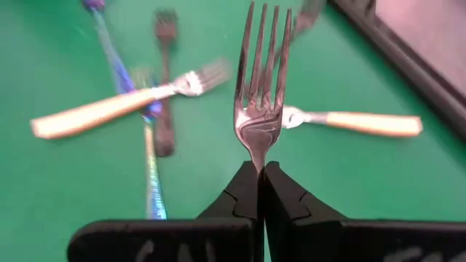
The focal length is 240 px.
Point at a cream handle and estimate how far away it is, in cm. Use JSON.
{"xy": [384, 124], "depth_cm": 27.0}
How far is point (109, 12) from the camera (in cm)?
30.1
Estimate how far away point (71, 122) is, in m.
0.233
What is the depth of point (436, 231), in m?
0.034
